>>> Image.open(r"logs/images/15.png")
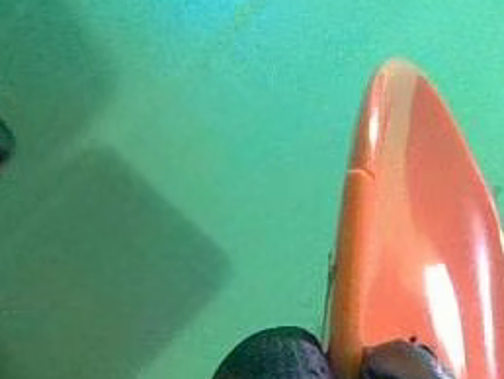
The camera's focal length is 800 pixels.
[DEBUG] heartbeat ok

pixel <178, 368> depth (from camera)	52.9 cm.
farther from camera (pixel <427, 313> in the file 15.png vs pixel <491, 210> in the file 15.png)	Pixel <491, 210> in the file 15.png.
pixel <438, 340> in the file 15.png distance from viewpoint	19.8 cm.
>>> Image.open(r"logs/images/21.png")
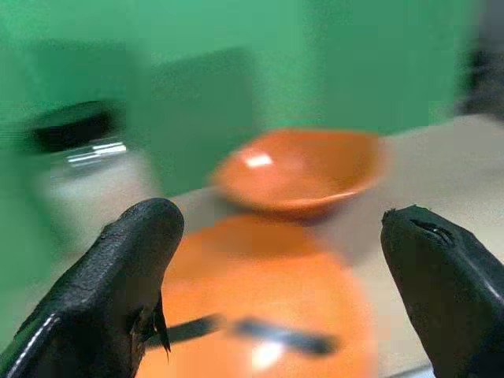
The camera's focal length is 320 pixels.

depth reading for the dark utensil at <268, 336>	26.3 cm.
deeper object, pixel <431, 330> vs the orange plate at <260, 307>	The orange plate at <260, 307>.
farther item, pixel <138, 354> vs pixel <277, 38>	Pixel <277, 38>.
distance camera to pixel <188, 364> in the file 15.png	53.1 cm.
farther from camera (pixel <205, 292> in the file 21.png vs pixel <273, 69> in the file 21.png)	Pixel <273, 69> in the file 21.png.
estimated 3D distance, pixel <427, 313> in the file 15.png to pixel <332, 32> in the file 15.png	31.4 cm.
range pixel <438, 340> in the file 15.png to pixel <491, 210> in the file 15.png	6.0 cm.
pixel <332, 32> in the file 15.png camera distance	48.5 cm.
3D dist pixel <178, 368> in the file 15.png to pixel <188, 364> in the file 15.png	0.7 cm.
